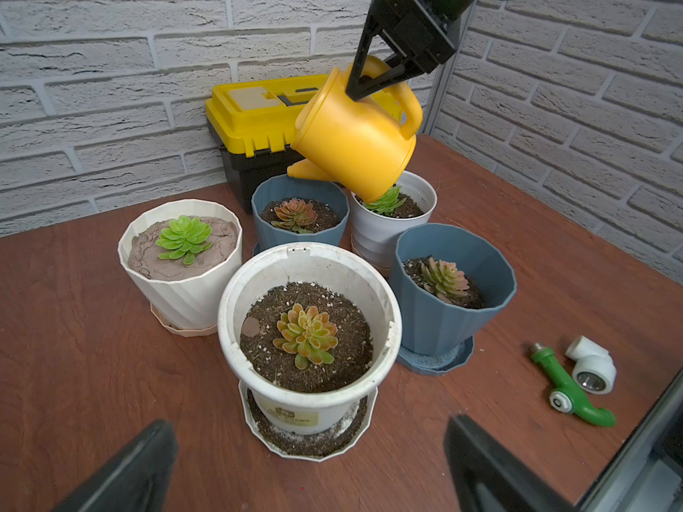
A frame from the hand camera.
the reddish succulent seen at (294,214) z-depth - 40.7 cm.
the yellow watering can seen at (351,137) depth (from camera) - 31.8 cm.
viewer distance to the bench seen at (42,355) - 32.5 cm.
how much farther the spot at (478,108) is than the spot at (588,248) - 22.0 cm.
